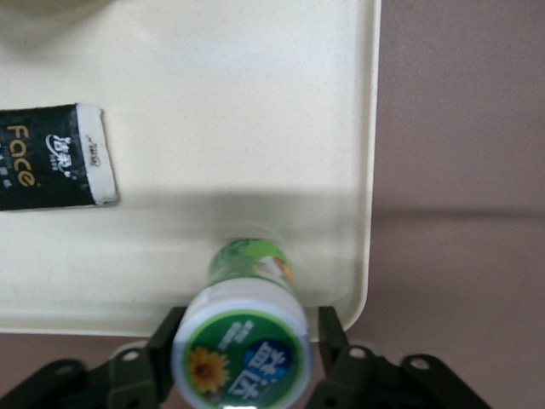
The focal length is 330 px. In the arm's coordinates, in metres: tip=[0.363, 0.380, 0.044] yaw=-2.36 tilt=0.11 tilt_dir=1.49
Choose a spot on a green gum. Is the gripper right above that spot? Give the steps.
Green gum: pixel (248, 342)
Where the gripper would land: (255, 317)
Gap right in the image ≈ 0.003 m
Gap up in the image ≈ 0.011 m, after correcting for the viewing angle (in raw pixels, the point is below the landing spot)
Image right, in the arm's axes = (cos(yaw), sin(yaw)) = (cos(-2.36), sin(-2.36)) = (-0.710, -0.704)
Image up, in the arm's axes = (-sin(yaw), cos(yaw)) = (0.704, -0.710)
Move = gap right × image right + gap up × image up = 0.003 × (-0.710, -0.704) + 0.011 × (0.704, -0.710) = (0.006, -0.010) m
New position = tip + move = (0.363, 0.380) + (0.006, -0.010) = (0.369, 0.370) m
Distance to move = √(0.006² + (-0.010)²) = 0.012 m
Lined up (within 0.02 m)? 0.012 < 0.02, so yes
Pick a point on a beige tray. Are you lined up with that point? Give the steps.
Beige tray: pixel (256, 112)
Where the gripper would land: (255, 317)
Gap right in the image ≈ -0.003 m
Gap up in the image ≈ 0.098 m
Image right, in the arm's axes = (cos(yaw), sin(yaw)) = (cos(-2.36), sin(-2.36)) = (-0.710, -0.704)
Image up, in the arm's axes = (-sin(yaw), cos(yaw)) = (0.704, -0.710)
Move = gap right × image right + gap up × image up = -0.003 × (-0.710, -0.704) + 0.098 × (0.704, -0.710) = (0.071, -0.067) m
New position = tip + move = (0.363, 0.380) + (0.071, -0.067) = (0.434, 0.313) m
Distance to move = √(0.071² + (-0.067)²) = 0.098 m
Lined up (within 0.02 m)? 0.098 ≥ 0.02, so no
